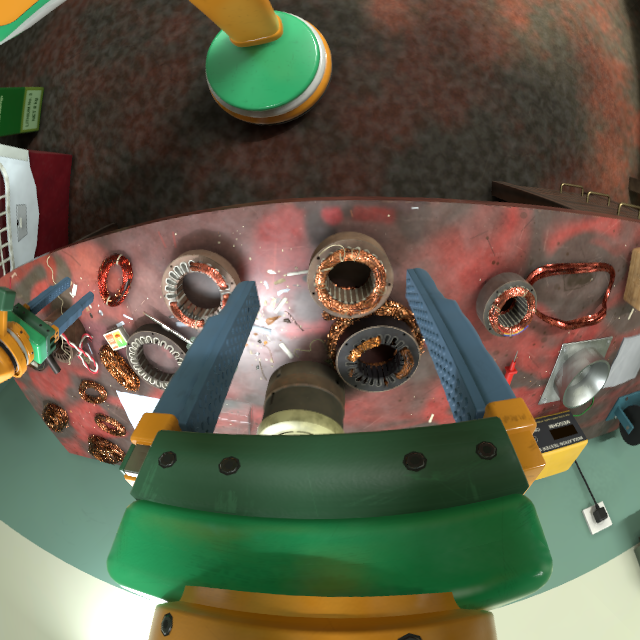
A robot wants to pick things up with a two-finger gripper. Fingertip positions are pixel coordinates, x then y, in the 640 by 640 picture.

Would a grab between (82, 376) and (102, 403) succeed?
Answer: Yes

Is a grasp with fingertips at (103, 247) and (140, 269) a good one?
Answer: No

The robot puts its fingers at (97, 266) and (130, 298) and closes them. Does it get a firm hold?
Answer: Yes

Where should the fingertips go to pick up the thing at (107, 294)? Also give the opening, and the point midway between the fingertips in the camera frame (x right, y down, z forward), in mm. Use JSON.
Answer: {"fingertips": [[97, 263], [132, 295]], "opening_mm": 90, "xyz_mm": [-359, -71, 461]}

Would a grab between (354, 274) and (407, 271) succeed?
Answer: Yes

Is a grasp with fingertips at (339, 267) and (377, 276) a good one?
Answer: No

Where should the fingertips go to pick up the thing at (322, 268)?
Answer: [[363, 274], [399, 270]]

